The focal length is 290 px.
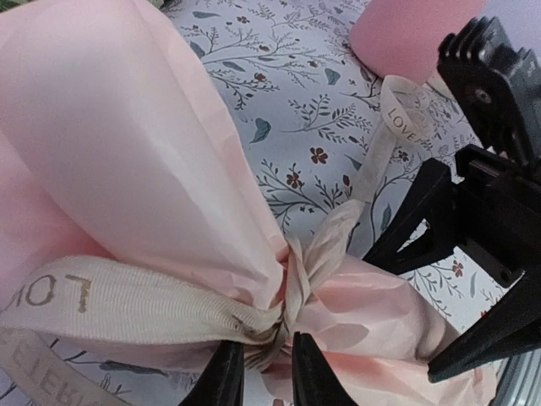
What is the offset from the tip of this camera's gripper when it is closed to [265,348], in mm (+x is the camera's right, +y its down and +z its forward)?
(-1, 2, 1)

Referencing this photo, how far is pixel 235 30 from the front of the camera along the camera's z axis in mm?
276

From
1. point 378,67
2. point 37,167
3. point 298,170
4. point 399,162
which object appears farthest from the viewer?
point 378,67

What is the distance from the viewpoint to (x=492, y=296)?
0.225m

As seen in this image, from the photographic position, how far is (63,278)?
70mm

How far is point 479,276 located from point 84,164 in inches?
12.66

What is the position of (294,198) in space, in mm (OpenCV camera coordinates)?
(18, -1, 198)

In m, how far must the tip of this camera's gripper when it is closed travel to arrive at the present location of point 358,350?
0.036

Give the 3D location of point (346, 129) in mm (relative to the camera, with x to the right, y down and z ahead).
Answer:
(72, -63, 252)

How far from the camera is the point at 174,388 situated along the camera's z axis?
12.1 centimetres

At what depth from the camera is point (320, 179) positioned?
0.214 m

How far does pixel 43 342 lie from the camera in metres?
0.105

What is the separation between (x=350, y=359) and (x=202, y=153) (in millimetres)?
95

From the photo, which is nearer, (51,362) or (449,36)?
(449,36)

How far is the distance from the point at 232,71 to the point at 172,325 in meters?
0.224

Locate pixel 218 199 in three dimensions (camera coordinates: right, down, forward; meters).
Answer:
(-0.013, 0.000, 0.076)

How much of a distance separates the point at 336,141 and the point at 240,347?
0.197 m

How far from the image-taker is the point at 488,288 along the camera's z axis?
228 millimetres

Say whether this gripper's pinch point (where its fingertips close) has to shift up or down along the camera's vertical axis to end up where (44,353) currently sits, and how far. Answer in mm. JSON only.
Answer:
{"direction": "down", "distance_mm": 28}

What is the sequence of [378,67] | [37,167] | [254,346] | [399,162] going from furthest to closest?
1. [378,67]
2. [399,162]
3. [254,346]
4. [37,167]

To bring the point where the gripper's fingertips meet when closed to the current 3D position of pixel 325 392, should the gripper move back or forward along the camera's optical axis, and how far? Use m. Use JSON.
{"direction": "back", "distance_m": 0.036}

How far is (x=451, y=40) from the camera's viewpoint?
7.7cm

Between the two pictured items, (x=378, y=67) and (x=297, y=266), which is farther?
(x=378, y=67)

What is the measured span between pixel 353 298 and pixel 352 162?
5.87 inches

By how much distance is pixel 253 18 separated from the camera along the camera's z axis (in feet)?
0.991

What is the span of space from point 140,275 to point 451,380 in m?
0.170

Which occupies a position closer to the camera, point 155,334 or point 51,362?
point 155,334
